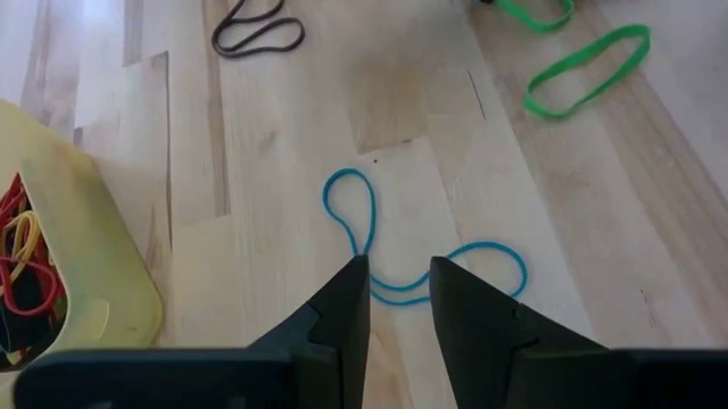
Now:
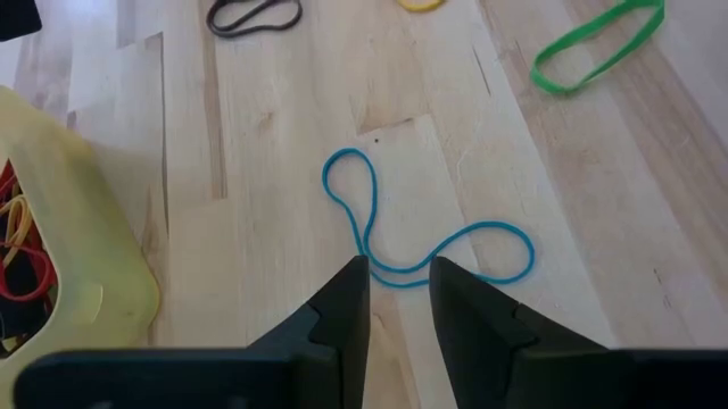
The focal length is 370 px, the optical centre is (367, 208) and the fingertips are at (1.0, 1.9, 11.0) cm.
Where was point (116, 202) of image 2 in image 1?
[120, 217]
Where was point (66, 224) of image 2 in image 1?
[73, 240]
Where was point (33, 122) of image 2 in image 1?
[40, 137]
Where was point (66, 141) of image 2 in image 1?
[72, 157]
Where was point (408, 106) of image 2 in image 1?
[406, 128]
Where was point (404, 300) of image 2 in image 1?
[402, 318]
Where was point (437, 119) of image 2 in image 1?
[434, 141]
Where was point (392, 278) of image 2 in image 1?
[390, 296]
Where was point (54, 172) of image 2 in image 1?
[61, 187]
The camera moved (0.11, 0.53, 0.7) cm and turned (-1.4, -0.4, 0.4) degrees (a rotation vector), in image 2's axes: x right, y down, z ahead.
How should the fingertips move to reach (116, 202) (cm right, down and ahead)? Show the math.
In image 1: (120, 217)
Lens distortion: small
Corrected for the turn = (120, 217) rotated by (1.4, 0.4, -0.4) degrees = (124, 210)
Parallax in x = 124 - 116 = 8 px, too small to triangulate
Depth by eye ≈ 24.4 cm
Right of the camera ≈ -16.8 cm
Down from the camera ≈ -0.3 cm
Offset = (right, down, depth) - fingertips = (-16.8, -0.3, 24.4) - (1.0, 1.9, 11.0) = (-17.8, -2.2, 13.4) cm
Between the fingers? no
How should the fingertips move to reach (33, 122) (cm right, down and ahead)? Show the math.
In image 1: (40, 137)
Lens distortion: small
Corrected for the turn = (40, 137) rotated by (1.4, 0.4, -0.4) degrees = (42, 130)
Parallax in x = 42 - 33 = 9 px, too small to triangulate
Depth by eye ≈ 22.3 cm
Right of the camera ≈ -20.4 cm
Down from the camera ≈ -5.3 cm
Offset = (right, down, depth) - fingertips = (-20.4, -5.3, 22.3) - (1.0, 1.9, 11.0) = (-21.4, -7.2, 11.3) cm
Between the fingers? no
